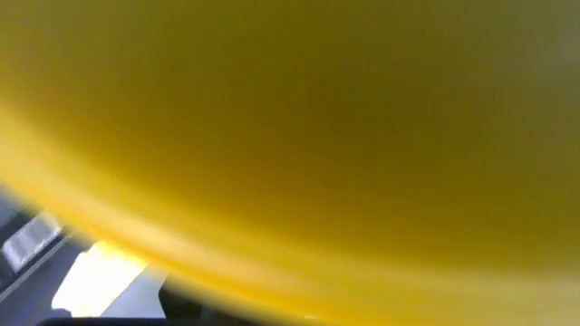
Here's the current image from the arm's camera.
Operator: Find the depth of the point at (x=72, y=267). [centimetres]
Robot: The depth is 18.6 centimetres.
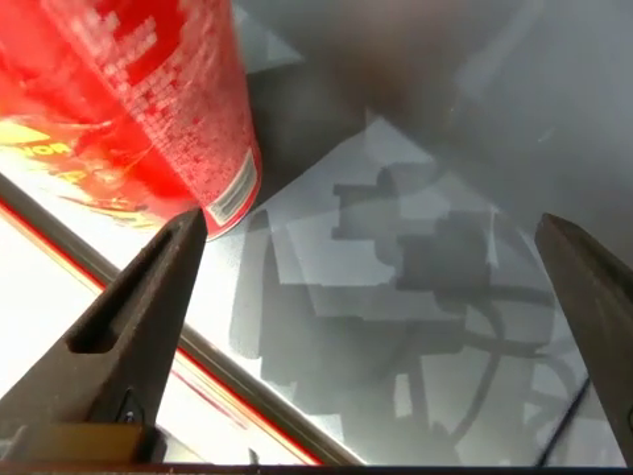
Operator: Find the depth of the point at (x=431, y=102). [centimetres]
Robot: The depth is 22.2 centimetres.
